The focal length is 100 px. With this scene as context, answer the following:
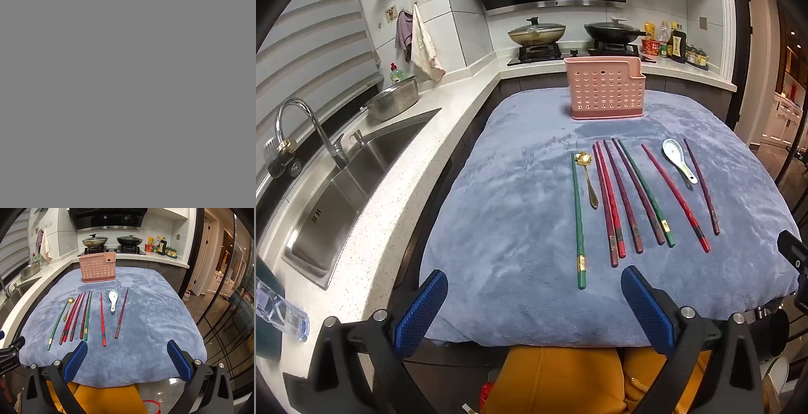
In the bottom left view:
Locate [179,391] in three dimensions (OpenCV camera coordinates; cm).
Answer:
(54.6, 81.1, 68.9)

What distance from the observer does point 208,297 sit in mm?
2117

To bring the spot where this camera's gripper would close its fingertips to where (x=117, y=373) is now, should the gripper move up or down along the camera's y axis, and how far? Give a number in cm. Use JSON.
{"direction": "down", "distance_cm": 9.6}

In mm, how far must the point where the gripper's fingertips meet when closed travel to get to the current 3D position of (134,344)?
126

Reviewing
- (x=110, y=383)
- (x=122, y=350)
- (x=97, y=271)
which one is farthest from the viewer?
(x=97, y=271)

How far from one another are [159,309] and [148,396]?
0.88m

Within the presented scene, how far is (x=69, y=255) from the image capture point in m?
0.89

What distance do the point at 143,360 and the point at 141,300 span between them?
0.740 feet

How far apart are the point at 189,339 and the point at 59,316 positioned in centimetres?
44.8

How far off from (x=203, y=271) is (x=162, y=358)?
2.55 meters

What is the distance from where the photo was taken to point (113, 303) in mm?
342

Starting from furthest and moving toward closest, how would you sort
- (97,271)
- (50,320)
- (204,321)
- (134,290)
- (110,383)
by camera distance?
(204,321) → (97,271) → (134,290) → (50,320) → (110,383)

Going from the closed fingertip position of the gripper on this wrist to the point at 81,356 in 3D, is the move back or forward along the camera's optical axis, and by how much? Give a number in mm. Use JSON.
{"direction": "back", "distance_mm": 36}

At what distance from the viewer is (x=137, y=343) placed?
249mm

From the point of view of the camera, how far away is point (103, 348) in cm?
23.4

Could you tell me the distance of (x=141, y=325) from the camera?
291 millimetres

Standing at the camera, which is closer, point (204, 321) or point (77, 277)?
point (77, 277)

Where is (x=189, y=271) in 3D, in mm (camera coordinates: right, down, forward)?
(805, -563, 997)

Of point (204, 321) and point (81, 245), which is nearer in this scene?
point (81, 245)

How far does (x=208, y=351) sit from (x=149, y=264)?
1.38 metres

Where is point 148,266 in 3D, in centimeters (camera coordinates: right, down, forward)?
(21.9, -51.2, 94.5)

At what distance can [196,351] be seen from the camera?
0.23 meters

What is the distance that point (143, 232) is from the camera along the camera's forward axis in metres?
1.07

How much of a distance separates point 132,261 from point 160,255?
0.45 meters

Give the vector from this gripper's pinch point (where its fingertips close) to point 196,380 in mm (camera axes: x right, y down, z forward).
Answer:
(47, 10, -85)

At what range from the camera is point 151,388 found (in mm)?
746
